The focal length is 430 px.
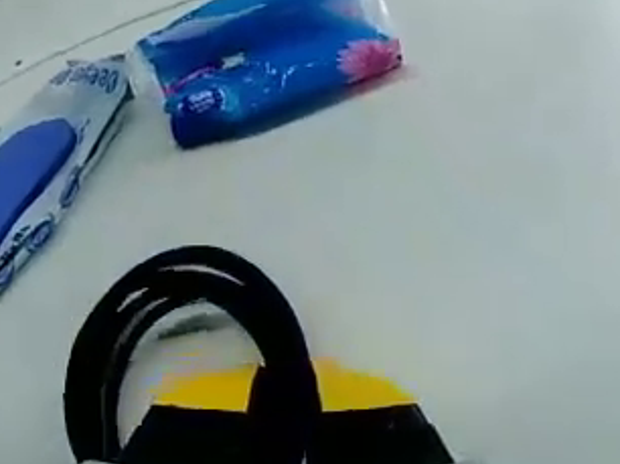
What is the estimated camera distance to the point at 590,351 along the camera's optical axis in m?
0.132

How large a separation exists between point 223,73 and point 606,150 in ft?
0.678

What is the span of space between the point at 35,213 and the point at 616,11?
1.397ft

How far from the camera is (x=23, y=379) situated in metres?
0.170

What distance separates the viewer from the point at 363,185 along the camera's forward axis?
193mm

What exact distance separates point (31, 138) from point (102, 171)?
7.6 centimetres

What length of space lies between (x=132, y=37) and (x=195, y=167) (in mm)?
211

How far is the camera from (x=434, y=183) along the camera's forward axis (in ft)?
0.608

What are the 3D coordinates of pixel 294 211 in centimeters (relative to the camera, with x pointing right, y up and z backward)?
(-0.7, 0.9, -19.3)

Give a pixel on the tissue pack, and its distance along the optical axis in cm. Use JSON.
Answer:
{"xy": [270, 51], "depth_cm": 22.3}

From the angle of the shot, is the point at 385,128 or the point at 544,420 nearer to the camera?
the point at 544,420

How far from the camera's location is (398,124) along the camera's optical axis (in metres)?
0.209

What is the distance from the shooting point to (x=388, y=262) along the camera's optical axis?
17.0cm

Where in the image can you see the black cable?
[179,298]

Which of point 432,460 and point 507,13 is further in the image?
point 507,13

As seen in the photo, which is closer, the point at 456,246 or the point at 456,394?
the point at 456,394

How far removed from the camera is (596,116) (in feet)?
0.607

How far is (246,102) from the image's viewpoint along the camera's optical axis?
0.707 feet

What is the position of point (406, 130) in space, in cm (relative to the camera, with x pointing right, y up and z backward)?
(4.8, 4.9, -20.6)
